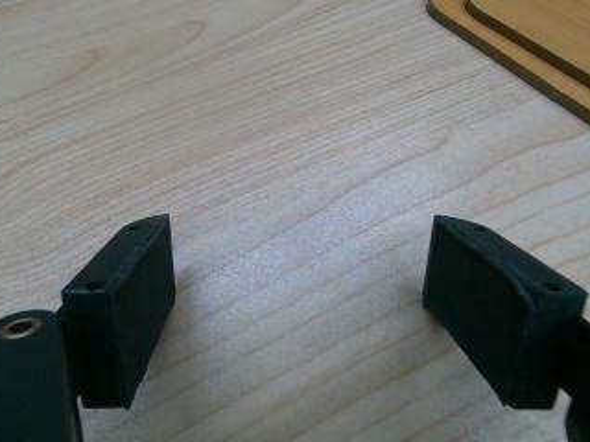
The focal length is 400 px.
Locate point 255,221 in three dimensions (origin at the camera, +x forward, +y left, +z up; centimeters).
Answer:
(11.7, 1.2, 0.0)

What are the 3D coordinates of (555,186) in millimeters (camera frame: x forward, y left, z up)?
(131, -80, 11)

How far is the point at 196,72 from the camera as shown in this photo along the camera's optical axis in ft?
0.480

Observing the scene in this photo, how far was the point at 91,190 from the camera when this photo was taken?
0.118 meters

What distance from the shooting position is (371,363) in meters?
0.100

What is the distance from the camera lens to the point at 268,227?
116 millimetres

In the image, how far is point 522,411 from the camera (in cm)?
9.7

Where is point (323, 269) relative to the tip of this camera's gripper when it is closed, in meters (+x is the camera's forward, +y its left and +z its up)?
(-0.003, -0.008, -0.006)

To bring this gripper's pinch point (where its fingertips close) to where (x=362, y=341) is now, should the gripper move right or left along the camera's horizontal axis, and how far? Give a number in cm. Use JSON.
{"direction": "right", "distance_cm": 1.7}

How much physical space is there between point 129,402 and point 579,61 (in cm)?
17.7

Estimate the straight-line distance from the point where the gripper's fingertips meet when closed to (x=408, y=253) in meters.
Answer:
0.032

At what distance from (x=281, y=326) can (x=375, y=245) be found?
3.6 centimetres

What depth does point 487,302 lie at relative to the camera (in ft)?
0.236

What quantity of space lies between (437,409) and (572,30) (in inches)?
5.91

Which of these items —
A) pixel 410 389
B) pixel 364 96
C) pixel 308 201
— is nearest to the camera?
pixel 410 389

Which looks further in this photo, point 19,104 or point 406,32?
point 406,32

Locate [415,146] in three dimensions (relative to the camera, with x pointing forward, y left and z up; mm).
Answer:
(135, -39, 25)

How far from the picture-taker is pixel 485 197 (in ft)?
0.416

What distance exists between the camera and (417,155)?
13.3 cm

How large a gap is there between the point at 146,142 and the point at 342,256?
7.3 centimetres

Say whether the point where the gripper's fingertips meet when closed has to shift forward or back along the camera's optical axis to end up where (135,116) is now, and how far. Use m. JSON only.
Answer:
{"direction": "forward", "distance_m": 0.020}

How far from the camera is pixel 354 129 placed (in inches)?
5.40

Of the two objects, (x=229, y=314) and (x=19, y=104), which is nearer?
(x=229, y=314)

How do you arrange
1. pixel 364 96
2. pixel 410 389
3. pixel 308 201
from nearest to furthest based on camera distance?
pixel 410 389
pixel 308 201
pixel 364 96

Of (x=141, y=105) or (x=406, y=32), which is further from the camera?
(x=406, y=32)

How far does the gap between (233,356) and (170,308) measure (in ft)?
0.066

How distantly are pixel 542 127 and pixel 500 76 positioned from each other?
2.6 centimetres
